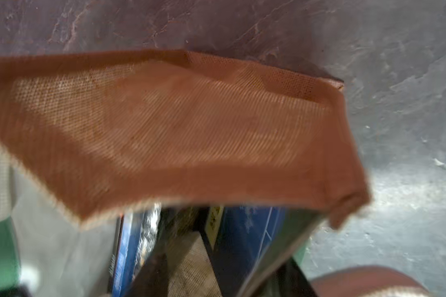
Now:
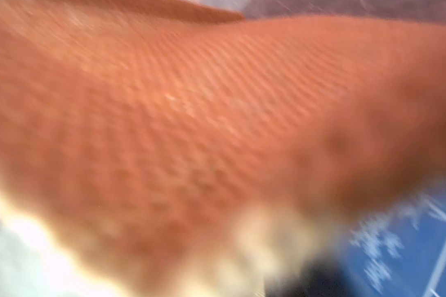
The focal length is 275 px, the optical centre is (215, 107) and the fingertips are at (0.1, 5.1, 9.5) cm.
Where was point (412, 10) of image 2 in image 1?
[240, 45]
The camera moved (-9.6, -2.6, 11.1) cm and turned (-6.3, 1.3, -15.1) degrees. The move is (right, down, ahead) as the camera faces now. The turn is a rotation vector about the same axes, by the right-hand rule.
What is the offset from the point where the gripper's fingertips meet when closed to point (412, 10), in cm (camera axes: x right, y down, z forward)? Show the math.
In image 1: (240, 45)
Lens distortion: small
With the camera's turn undone = (240, 45) rotated by (6.3, -1.3, 15.1) degrees = (254, 21)
Shift in x = 254 - 412 = -158 px
Pixels from centre = 254 - 215 = 39 px
Depth = (focal length · move right - pixels from centre · move ahead) / shift = (275 · (-9.6) - 39 · 11.1) / (-158) = (-2640 - 432.9) / (-158) = -3072.9 / (-158) = 19.4 cm
Right of the camera ≈ 13.9 cm
Down from the camera ≈ -6.4 cm
From the fingertips = (right, down, depth) - fingertips = (13.9, -6.4, 19.4) - (0.1, 5.1, 9.5) = (13.8, -11.5, 9.9) cm
Is that point where the fingertips would close? no
